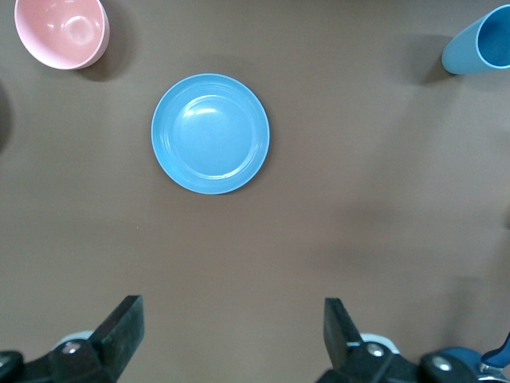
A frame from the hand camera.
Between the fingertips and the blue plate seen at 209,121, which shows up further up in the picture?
The blue plate seen at 209,121 is further up in the picture.

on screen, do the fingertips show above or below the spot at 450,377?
In the picture, the fingertips are above the spot at 450,377.

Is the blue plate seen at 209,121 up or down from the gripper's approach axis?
Go up.

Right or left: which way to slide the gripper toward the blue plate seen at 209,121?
Looks like left.

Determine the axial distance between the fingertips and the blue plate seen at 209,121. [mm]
Around 386 millimetres to go.

